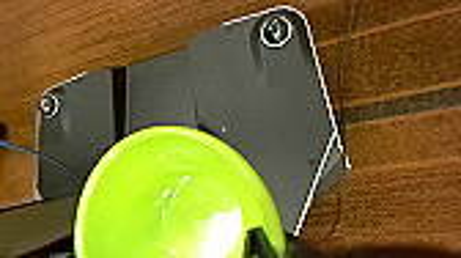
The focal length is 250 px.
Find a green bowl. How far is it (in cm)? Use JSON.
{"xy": [174, 198], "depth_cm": 16.9}
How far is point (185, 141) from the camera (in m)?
0.141
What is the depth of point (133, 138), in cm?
14.3
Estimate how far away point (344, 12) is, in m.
0.656
